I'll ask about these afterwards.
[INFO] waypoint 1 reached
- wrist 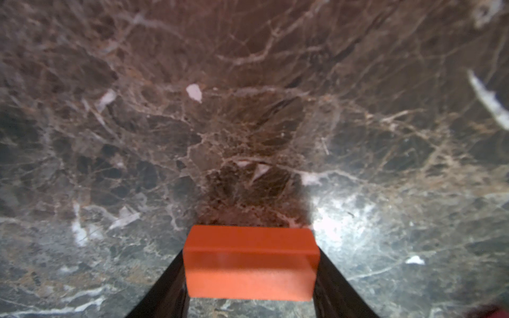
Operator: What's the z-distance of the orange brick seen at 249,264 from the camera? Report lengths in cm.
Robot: About 7.8 centimeters.
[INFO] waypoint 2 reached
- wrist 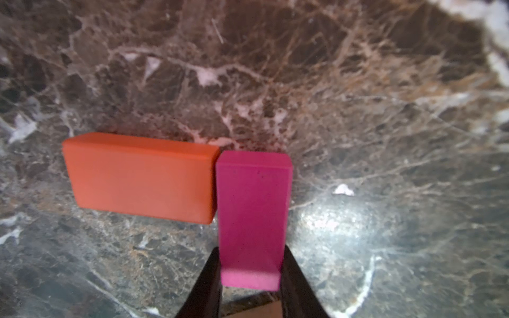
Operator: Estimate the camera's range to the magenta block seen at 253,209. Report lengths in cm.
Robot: About 7.1 centimeters.
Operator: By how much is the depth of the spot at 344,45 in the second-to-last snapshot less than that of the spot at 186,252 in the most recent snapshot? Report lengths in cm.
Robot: 3.6 centimeters.
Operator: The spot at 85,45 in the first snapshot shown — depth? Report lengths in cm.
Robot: About 6.8 centimeters.
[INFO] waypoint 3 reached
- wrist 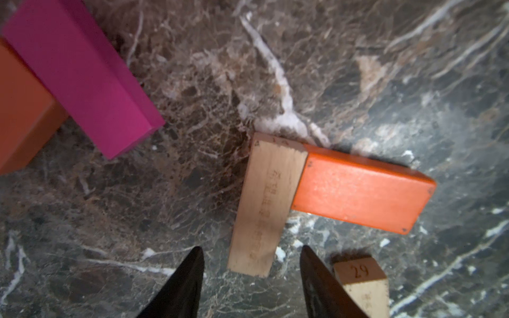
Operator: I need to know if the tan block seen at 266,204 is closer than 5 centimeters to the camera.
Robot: No.
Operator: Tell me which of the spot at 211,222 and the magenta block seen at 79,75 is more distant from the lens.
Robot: The spot at 211,222.
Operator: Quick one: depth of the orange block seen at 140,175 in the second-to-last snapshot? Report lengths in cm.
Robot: About 7.1 centimeters.
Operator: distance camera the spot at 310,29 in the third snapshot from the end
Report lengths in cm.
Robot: About 6.4 centimeters.
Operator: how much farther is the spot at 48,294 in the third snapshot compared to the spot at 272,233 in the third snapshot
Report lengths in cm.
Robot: About 4.5 centimeters.
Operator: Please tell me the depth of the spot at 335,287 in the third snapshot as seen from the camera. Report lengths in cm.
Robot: About 6.6 centimeters.
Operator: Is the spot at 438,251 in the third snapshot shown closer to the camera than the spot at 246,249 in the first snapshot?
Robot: No.
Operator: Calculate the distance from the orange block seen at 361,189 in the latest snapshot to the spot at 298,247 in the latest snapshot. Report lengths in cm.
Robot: About 5.5 centimeters.
